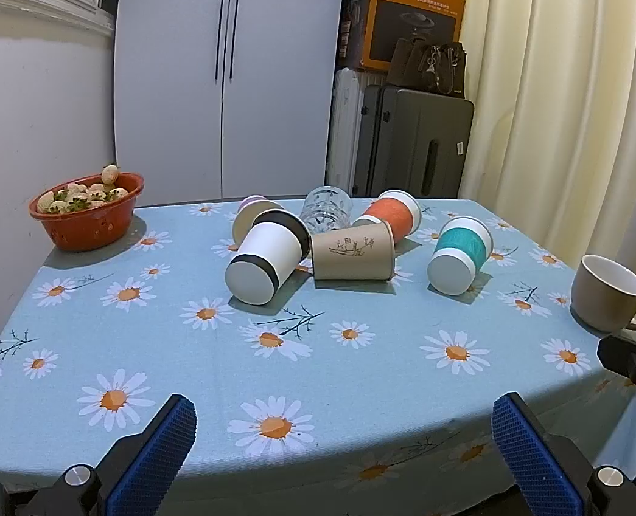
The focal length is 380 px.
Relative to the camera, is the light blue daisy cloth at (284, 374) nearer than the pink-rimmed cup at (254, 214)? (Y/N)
Y
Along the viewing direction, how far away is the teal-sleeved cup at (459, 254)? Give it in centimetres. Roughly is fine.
40 cm
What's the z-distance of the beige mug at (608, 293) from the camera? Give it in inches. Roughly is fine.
13 in
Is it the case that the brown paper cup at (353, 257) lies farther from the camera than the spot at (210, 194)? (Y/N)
N
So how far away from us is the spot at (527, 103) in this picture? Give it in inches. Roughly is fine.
42 in
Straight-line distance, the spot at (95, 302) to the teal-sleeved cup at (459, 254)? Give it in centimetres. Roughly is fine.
41 cm
